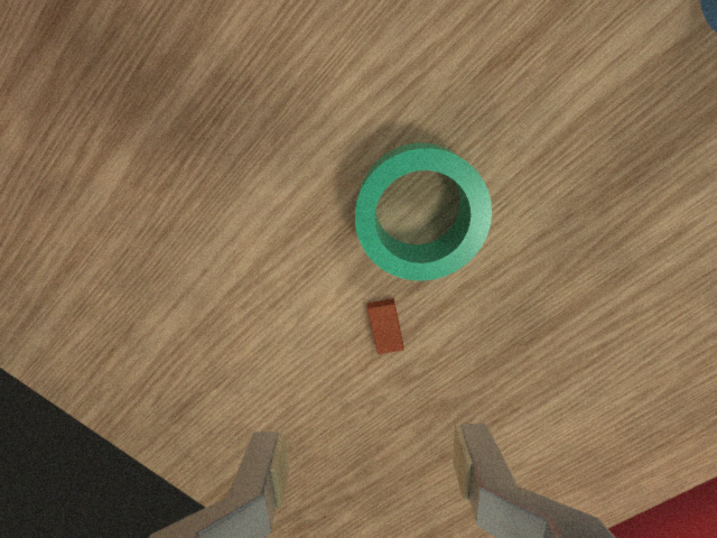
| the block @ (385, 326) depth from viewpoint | 39.6 cm |
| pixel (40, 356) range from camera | 45.2 cm |
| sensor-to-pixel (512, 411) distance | 44.3 cm |
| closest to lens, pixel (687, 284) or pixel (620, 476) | Pixel (687, 284) |
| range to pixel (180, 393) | 46.1 cm |
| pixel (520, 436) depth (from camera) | 45.6 cm |
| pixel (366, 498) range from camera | 50.8 cm |
